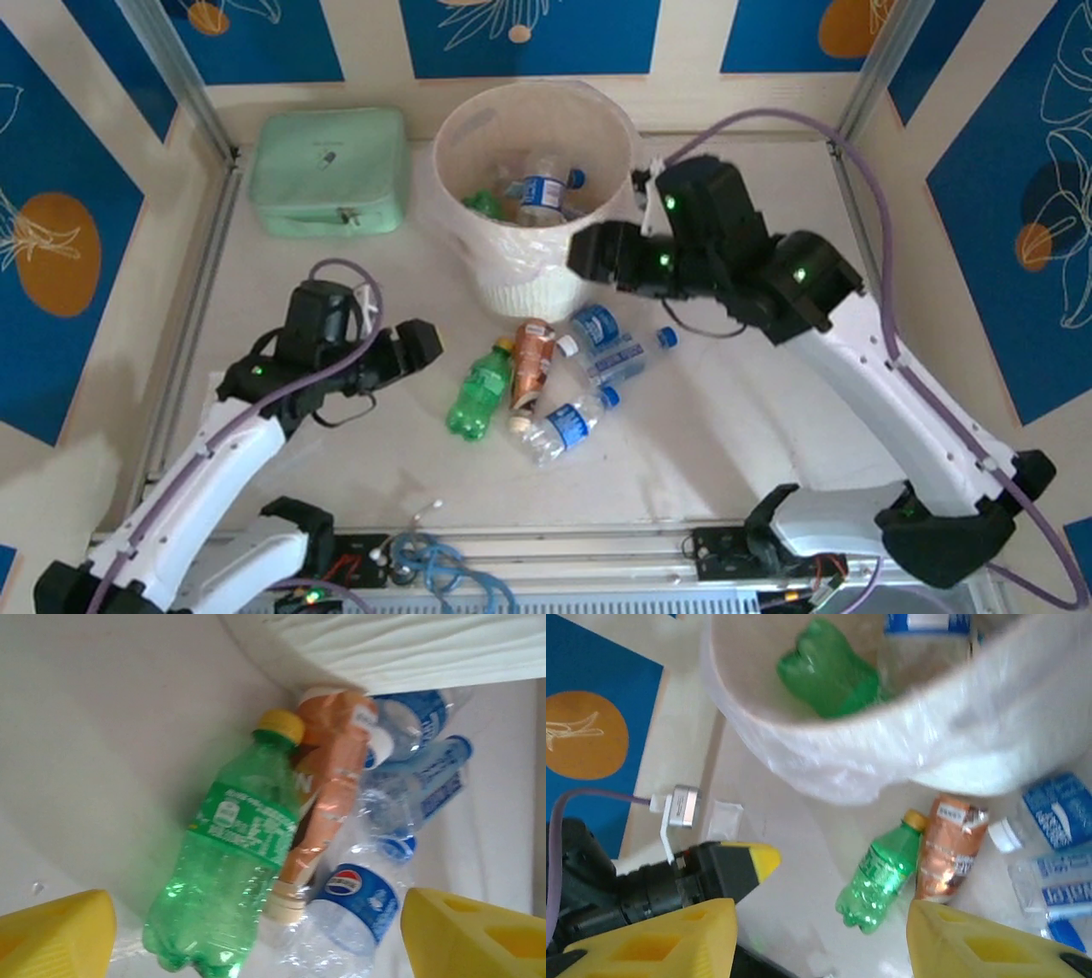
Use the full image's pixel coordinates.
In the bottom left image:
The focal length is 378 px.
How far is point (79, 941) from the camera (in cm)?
7.7
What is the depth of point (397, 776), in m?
0.314
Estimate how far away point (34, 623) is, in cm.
19.0
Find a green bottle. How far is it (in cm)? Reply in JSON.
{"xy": [232, 865], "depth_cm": 19.7}
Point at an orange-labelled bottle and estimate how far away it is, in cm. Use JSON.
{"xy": [327, 788], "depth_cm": 24.5}
